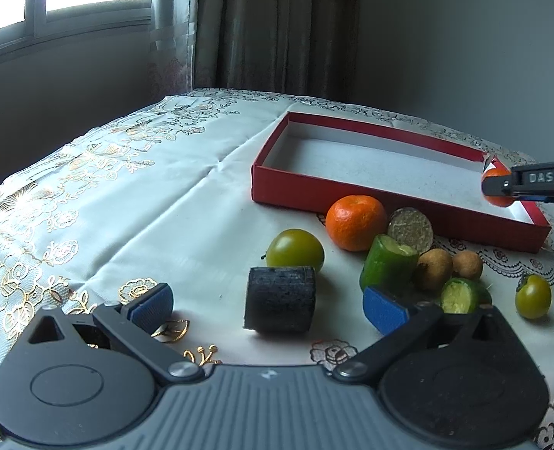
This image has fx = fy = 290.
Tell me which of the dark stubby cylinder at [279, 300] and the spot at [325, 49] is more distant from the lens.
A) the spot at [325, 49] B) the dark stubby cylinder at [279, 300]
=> A) the spot at [325, 49]
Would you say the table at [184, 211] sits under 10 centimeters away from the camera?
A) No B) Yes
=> A) No
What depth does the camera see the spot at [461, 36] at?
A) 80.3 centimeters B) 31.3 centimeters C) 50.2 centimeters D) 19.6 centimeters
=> A) 80.3 centimeters
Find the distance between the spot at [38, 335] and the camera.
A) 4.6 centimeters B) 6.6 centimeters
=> B) 6.6 centimeters
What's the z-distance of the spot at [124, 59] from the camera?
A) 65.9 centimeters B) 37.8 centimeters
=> A) 65.9 centimeters
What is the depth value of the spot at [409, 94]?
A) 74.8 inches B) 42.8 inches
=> B) 42.8 inches
